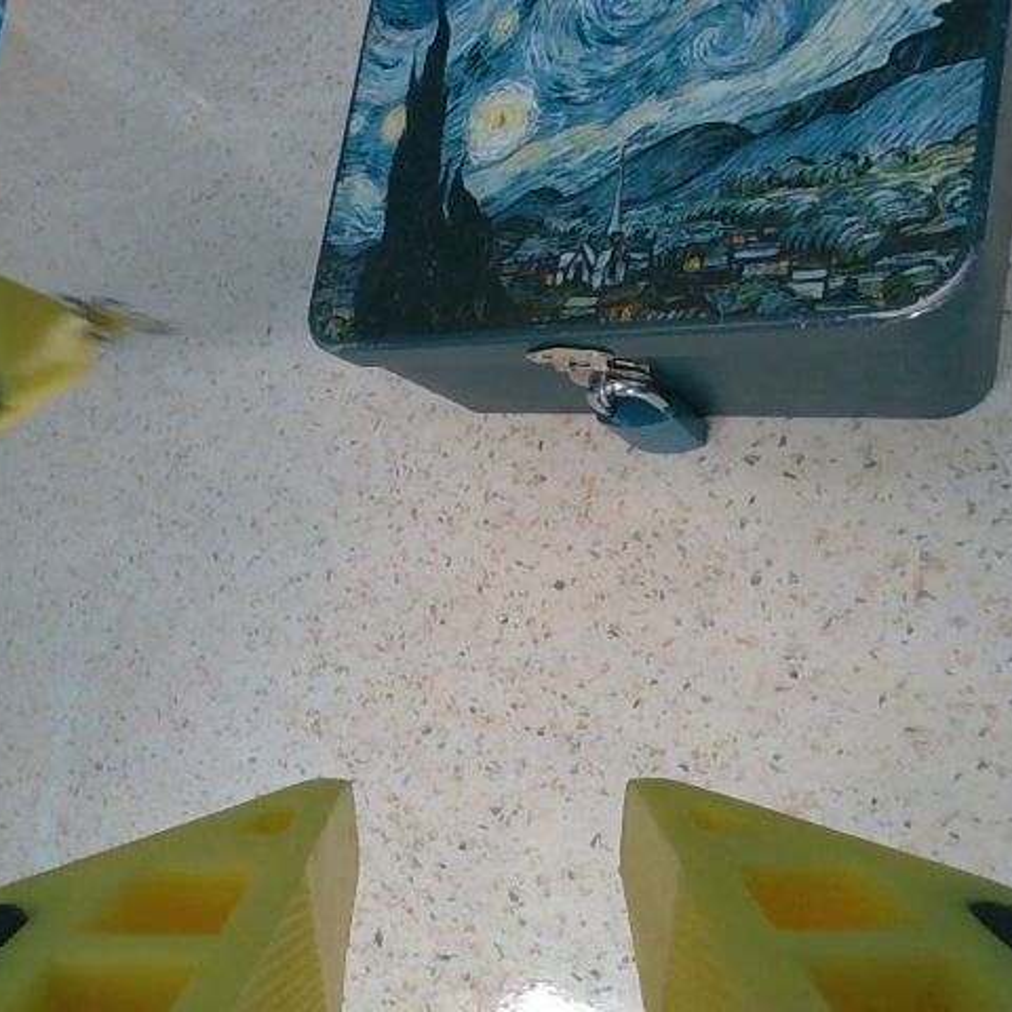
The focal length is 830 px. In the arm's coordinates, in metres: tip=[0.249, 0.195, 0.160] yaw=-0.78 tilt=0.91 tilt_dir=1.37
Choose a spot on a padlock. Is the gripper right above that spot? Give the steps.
Padlock: at (648, 412)
Spot straight below the gripper: (820, 773)
Offset right in the image ≈ -0.028 m
Offset up in the image ≈ 0.096 m
Image right, in the arm's axes = (cos(yaw), sin(yaw)) = (cos(-0.78), sin(-0.78)) = (0.711, -0.703)
Image up, in the arm's axes = (-sin(yaw), cos(yaw)) = (0.703, 0.711)
Move = offset right × image right + offset up × image up = -0.028 × (0.711, -0.703) + 0.096 × (0.703, 0.711) = (0.048, 0.088) m
Goal = tip + move = (0.249, 0.195) + (0.048, 0.088) = (0.297, 0.283) m
Length of the move = √(0.048² + 0.088²) = 0.100 m
Lined up (within 0.02 m)? 0.100 ≥ 0.02, so no
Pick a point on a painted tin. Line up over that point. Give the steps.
Painted tin: at (684, 148)
Spot straight below the gripper: (820, 773)
Offset right in the image ≈ 0.004 m
Offset up in the image ≈ 0.135 m
Image right, in the arm's axes = (cos(yaw), sin(yaw)) = (cos(-0.78), sin(-0.78)) = (0.711, -0.703)
Image up, in the arm's axes = (-sin(yaw), cos(yaw)) = (0.703, 0.711)
Move = offset right × image right + offset up × image up = 0.004 × (0.711, -0.703) + 0.135 × (0.703, 0.711) = (0.098, 0.093) m
Goal = tip + move = (0.249, 0.195) + (0.098, 0.093) = (0.347, 0.288) m
Length of the move = √(0.098² + 0.093²) = 0.135 m
Lined up already (within 0.02 m)? 0.135 ≥ 0.02, so no
